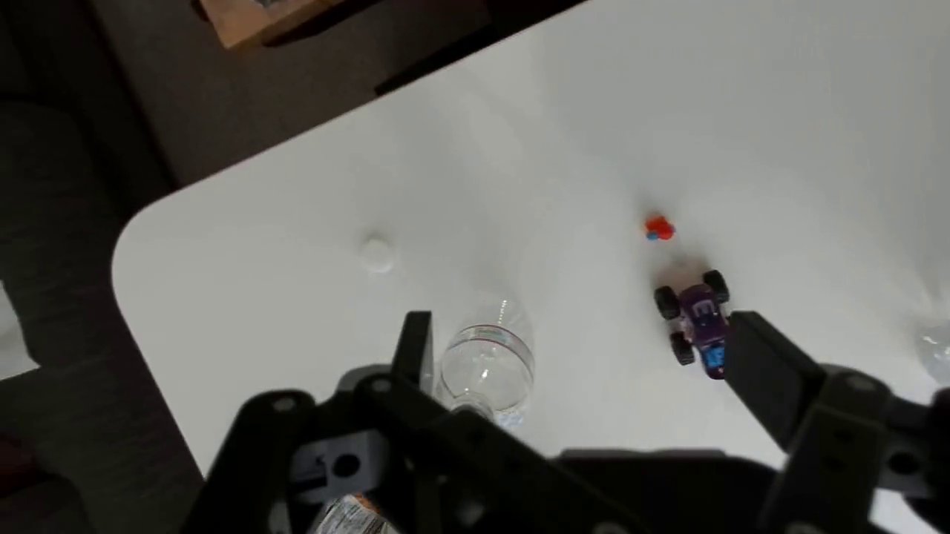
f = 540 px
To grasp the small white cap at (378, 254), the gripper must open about 32 mm.
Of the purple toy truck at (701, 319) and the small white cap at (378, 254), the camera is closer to the purple toy truck.
